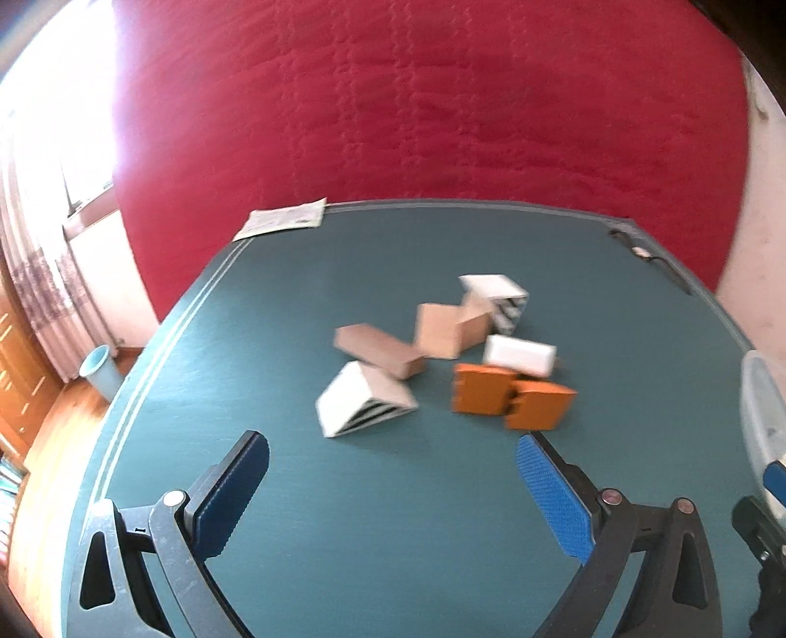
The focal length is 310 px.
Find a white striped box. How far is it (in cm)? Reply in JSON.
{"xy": [361, 405], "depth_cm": 16.5}
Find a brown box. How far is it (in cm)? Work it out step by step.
Pixel: (381, 351)
Edges: (337, 328), (421, 370)
Size in pixels = √((421 - 337)² + (370 - 328)²) = 94 px
Actual size ≈ 6.8 cm
Distance from the camera = focal length · actual size / size in pixels = 310 · 6.8 / 94 = 22.4 cm
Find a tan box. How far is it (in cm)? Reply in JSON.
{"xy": [450, 332], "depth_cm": 21.5}
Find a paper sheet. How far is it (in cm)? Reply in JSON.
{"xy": [283, 221], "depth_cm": 43.2}
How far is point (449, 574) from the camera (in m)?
0.12
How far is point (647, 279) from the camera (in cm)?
29.9
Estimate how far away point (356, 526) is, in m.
0.14
